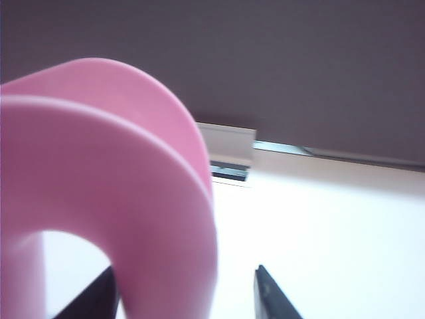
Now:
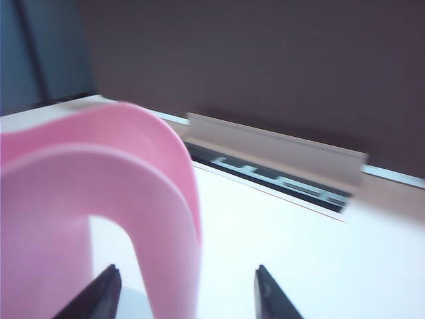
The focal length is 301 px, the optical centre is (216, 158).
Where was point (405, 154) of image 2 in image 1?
[283, 127]
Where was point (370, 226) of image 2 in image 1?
[270, 188]
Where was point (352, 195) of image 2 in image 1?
[249, 167]
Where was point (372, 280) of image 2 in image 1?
[285, 227]
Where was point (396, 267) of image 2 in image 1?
[298, 213]
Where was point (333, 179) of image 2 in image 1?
[230, 156]
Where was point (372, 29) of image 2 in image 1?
[250, 20]
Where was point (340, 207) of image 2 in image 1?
[244, 177]
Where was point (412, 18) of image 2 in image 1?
[281, 11]
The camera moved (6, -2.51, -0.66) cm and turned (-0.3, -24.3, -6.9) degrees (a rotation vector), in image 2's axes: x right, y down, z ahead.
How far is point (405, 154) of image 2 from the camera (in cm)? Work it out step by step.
Same point in image 1: (283, 127)
Lens distortion: small
With the camera's turn undone = (283, 127) rotated by (0.3, 24.3, 6.9) degrees = (446, 137)
Shift in x = 446 - 405 = 41 px
Pixels from centre = 446 - 216 = 230 px
Depth = (focal length * move right - pixels from centre * move ahead) / shift = (301 * 6 - 230 * (-0.66)) / 41 = (1806 - (-151.8)) / 41 = 1957.8 / 41 = 47.8 cm
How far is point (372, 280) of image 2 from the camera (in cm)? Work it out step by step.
Same point in image 1: (285, 227)
Lens distortion: small
With the camera's turn undone = (285, 227) rotated by (0.3, 24.3, 6.9) degrees = (432, 258)
Shift in x = 432 - 372 = 60 px
Pixels from centre = 432 - 216 = 216 px
Depth = (focal length * move right - pixels from centre * move ahead) / shift = (301 * 6 - 216 * (-0.66)) / 60 = (1806 - (-142.56)) / 60 = 1948.56 / 60 = 32.5 cm
